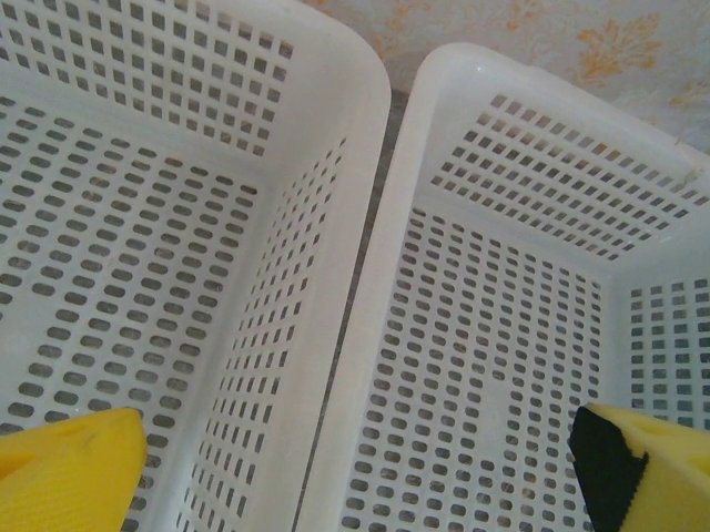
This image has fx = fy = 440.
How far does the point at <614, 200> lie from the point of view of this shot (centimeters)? I'd say 30.0 cm.
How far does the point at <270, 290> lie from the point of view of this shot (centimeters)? I'd say 22.1 cm.
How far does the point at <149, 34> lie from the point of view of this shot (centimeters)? I'd say 21.1 cm.
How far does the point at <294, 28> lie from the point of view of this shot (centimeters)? I'd say 20.6 cm.
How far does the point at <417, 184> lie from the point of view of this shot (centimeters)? I'd say 30.8 cm.
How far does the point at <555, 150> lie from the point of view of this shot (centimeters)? I'd say 26.5 cm.
